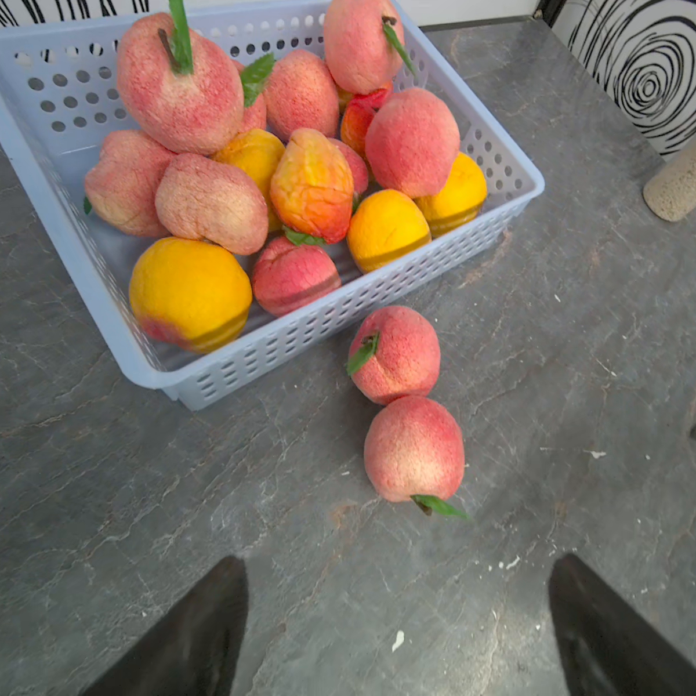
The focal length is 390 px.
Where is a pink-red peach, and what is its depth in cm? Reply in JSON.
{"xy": [414, 438], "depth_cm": 23.5}
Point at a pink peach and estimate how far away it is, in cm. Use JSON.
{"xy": [120, 182], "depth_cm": 25.7}
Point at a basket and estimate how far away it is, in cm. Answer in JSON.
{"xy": [39, 73], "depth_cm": 27.0}
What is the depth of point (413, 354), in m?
0.263
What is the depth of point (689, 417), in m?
0.396
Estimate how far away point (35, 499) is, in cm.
23.1
